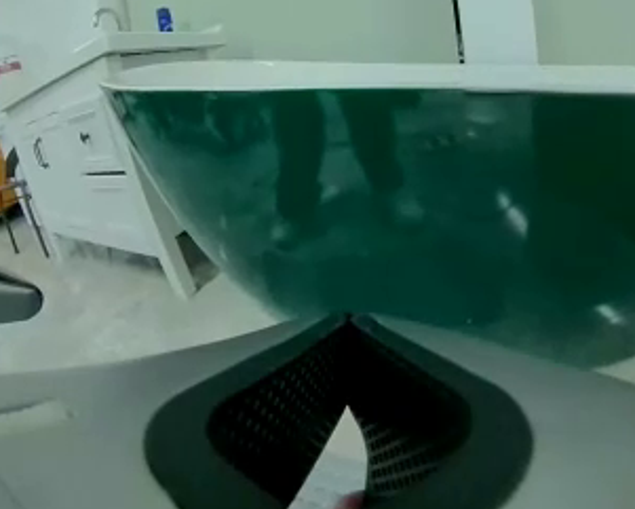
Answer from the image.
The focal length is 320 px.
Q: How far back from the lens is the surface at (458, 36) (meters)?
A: 0.769 m
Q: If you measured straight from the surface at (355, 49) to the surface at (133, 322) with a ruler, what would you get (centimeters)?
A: 113.7 cm
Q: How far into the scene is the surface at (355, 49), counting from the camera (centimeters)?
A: 91.6 cm
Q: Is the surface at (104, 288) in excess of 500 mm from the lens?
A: Yes
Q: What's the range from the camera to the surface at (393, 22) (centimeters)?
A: 81.4 cm
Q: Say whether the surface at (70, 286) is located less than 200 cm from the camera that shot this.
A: Yes
